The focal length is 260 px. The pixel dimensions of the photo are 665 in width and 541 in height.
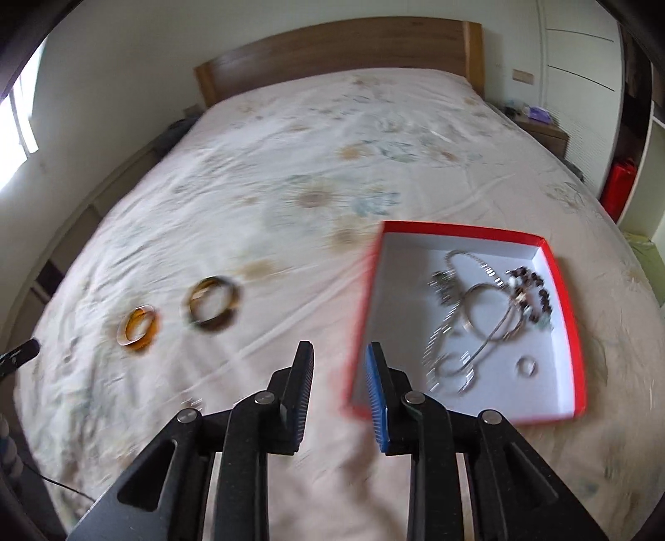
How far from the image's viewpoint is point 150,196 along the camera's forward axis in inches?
25.85

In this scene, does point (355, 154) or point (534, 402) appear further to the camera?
point (355, 154)

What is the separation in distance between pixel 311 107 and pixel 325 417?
1.047 metres

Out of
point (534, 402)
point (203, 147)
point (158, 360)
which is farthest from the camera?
point (203, 147)

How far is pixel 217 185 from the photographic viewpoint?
50.4 cm

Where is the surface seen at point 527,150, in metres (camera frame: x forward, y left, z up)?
(0.452, -0.480, 0.341)

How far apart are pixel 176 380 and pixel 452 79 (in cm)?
148.8

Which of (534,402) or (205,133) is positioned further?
(205,133)

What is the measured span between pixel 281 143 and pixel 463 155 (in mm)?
476

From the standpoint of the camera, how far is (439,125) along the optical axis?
0.595 m

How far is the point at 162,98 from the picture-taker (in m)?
1.214

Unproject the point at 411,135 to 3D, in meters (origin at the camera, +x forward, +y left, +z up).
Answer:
(0.543, -0.183, 0.370)

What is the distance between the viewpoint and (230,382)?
0.230 metres

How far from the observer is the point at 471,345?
21.0 cm

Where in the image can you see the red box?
[568, 316]

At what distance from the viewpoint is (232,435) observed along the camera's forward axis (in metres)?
0.060

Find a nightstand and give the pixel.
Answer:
[545,131]

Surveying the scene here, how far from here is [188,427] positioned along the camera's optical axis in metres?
0.061

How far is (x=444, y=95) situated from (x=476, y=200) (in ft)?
2.906
